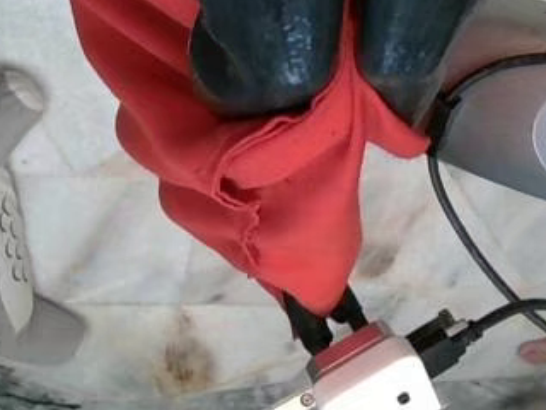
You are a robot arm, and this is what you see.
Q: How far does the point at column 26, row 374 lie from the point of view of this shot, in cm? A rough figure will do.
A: 126 centimetres.
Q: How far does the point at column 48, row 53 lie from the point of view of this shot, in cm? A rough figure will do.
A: 89 centimetres.
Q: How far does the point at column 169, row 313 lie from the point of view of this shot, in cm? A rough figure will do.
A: 125 centimetres.
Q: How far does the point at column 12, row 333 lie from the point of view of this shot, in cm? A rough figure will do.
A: 108 centimetres.
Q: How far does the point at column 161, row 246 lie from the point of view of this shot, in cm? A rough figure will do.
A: 114 centimetres.
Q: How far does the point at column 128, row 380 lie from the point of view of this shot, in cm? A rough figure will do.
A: 134 centimetres.
